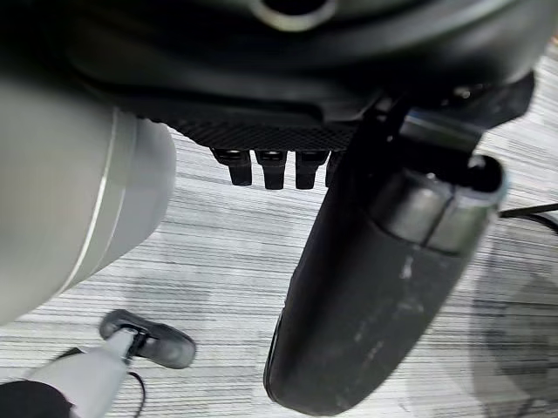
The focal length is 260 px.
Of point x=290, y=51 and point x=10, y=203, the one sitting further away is point x=10, y=203.
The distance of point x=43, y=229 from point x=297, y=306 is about 7.6 cm.
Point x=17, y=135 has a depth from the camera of 6.2 cm.
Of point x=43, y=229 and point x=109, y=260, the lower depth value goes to point x=43, y=229.
